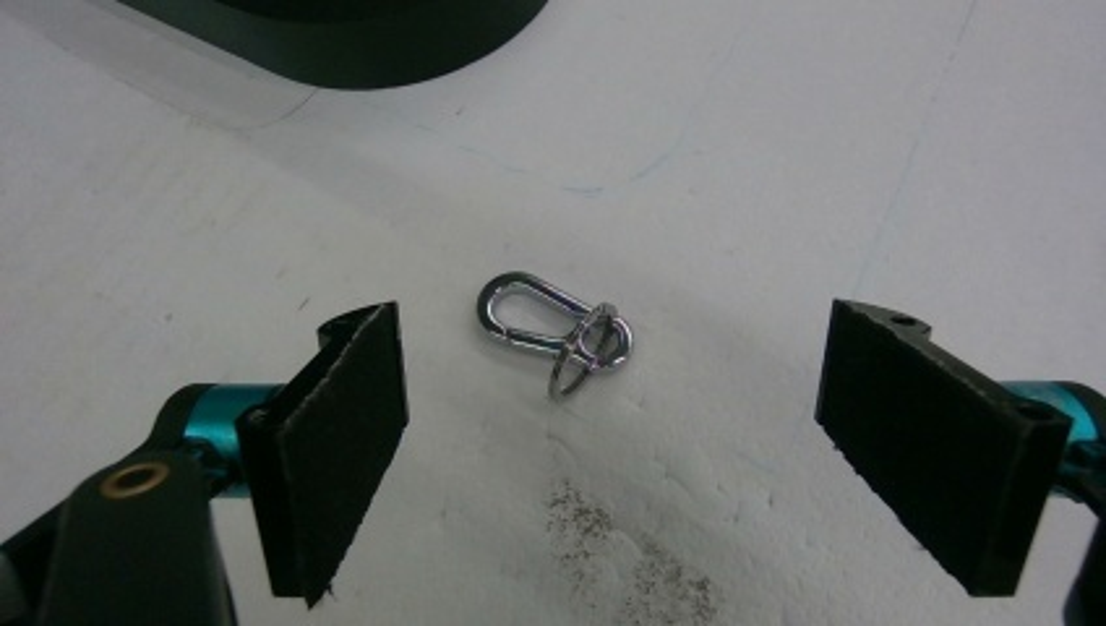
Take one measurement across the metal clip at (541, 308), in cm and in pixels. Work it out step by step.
Physical size ≈ 4.0 cm
Edge pixels: (508, 274), (599, 368)
Apparent size = sqrt((599 - 508)^2 + (368 - 274)^2) = 131 px
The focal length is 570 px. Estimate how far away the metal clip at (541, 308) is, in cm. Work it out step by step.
Depth = focal length * physical size / apparent size = 570 * 4.0 / 131 = 17.4 cm
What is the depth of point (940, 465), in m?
0.08
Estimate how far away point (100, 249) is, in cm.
19.1
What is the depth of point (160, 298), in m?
0.18
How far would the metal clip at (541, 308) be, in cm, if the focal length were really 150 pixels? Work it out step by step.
Depth = focal length * physical size / apparent size = 150 * 4.0 / 131 = 4.6 cm
